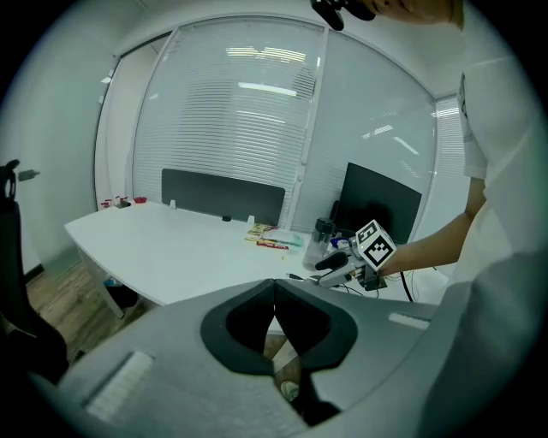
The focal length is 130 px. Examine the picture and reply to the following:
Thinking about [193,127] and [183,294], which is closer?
[183,294]

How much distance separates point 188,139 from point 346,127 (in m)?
0.987

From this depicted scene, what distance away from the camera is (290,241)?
638 mm

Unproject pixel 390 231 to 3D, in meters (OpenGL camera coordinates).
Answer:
(0.734, -0.090, -0.649)

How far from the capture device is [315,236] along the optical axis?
0.439 meters

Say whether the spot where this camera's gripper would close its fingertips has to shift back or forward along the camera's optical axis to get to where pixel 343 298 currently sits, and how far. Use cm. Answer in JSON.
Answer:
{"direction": "back", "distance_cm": 5.0}

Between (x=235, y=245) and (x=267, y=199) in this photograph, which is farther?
(x=267, y=199)

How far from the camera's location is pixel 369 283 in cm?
25.4

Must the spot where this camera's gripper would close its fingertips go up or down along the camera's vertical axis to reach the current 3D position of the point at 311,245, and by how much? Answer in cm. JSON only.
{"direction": "down", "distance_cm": 5.2}

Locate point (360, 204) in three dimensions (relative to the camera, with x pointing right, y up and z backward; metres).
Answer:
(0.476, 0.071, -0.623)

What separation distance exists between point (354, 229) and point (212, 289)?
0.728 m

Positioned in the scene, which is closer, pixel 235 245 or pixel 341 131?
pixel 235 245

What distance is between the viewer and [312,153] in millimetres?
699

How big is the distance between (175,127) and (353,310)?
3.570 feet

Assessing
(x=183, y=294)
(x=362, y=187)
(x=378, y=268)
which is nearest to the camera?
(x=378, y=268)

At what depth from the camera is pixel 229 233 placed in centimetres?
61.5

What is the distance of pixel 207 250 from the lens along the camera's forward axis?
1.496 feet

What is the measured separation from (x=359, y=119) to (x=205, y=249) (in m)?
1.127

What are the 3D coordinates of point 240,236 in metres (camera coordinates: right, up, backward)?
(-0.161, -0.095, -0.612)

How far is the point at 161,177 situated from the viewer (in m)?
0.677

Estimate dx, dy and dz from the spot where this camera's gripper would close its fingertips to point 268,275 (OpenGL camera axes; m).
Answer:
(-0.024, -0.141, -0.293)

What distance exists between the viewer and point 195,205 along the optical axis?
74.4cm

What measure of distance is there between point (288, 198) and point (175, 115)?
3.074 feet

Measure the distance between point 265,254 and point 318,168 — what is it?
0.579 m

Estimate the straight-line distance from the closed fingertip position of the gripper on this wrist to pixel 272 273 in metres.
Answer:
0.341

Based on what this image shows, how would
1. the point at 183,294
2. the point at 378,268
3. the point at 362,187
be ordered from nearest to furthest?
the point at 378,268 → the point at 183,294 → the point at 362,187

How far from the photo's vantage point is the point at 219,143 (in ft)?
2.207
